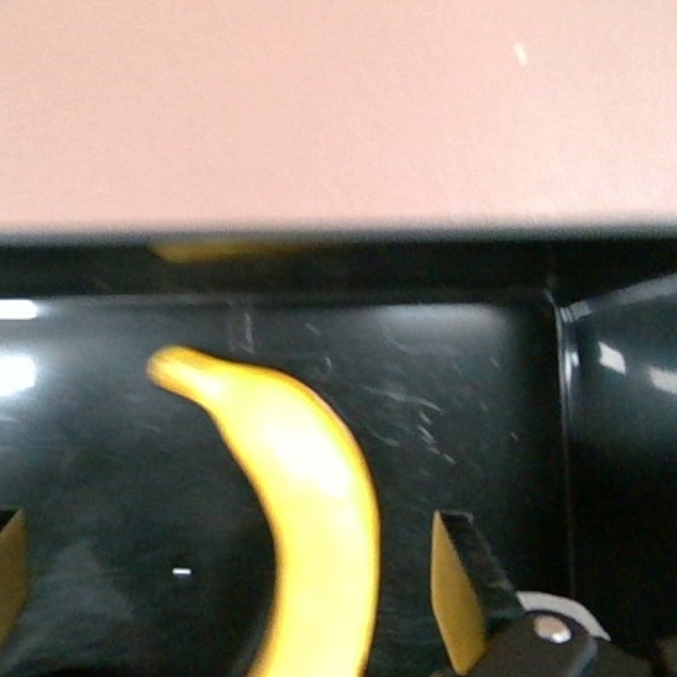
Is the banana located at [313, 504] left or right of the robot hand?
From what I can see, right.
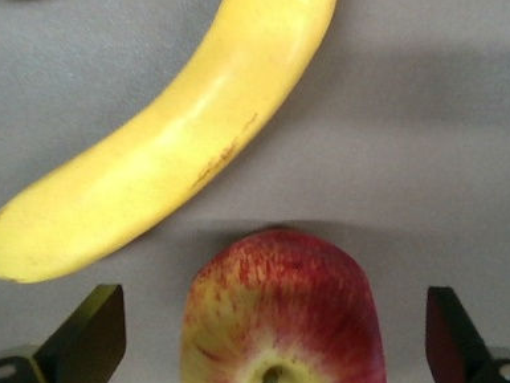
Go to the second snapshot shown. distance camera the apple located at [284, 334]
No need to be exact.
Its depth is about 15cm.
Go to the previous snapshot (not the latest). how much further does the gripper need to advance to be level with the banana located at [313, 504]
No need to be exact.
The banana located at [313, 504]: 7cm.
